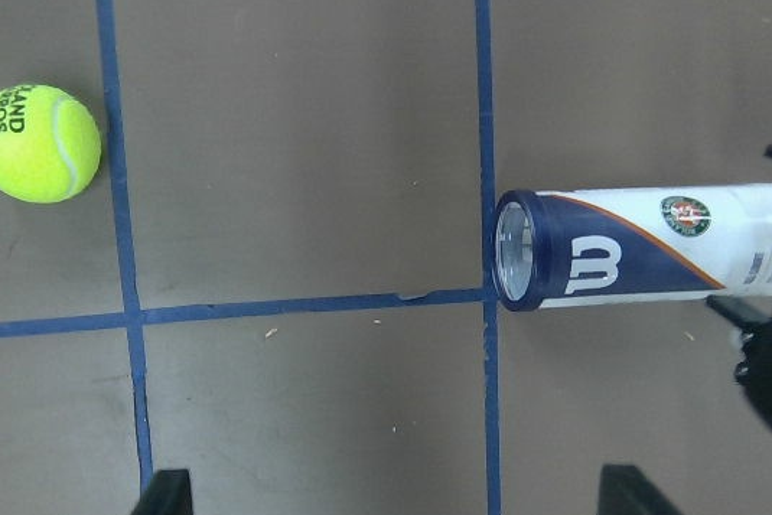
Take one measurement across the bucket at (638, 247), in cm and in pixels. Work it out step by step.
True span ≈ 6.7 cm
Edge pixels: (643, 188), (647, 301)
Span in pixels = sqrt((647 - 643)^2 + (301 - 188)^2) = 113 px
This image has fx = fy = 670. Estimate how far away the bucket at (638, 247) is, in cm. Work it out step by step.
Distance = focal length * true span / span in pixels = 670 * 6.7 / 113 = 39.7 cm
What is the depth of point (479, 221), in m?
0.455
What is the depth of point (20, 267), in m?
0.422
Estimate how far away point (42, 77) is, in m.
0.412
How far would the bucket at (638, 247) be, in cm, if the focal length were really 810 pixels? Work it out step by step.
Distance = focal length * true span / span in pixels = 810 * 6.7 / 113 = 48.0 cm
